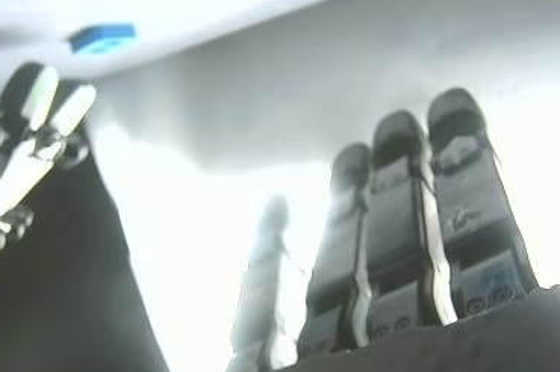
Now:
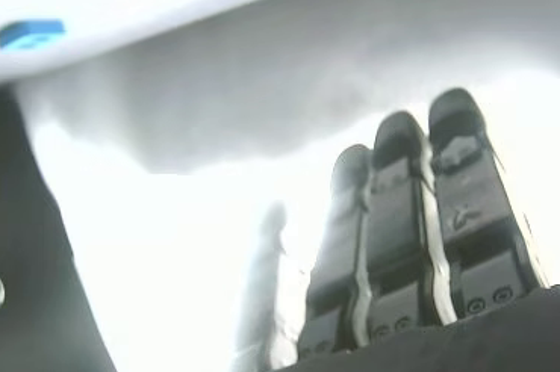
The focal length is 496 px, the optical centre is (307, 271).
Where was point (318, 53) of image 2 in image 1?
[383, 53]
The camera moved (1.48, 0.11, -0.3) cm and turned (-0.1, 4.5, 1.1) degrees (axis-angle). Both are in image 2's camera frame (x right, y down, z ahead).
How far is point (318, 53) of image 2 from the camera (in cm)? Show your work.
In image 1: (383, 53)
Lens distortion: small
Corrected for the turn = (383, 53) rotated by (0.1, -4.5, -1.1) degrees = (339, 53)
Parallax in x = 339 - 318 = 21 px
Pixels from centre = 339 - 307 = 32 px
Depth = (focal length × move right - pixels from centre × move ahead) / parallax = (496 × 1.48 - 32 × (-0.3)) / 21 = (734.08 - (-9.6)) / 21 = 743.68 / 21 = 35.4 cm
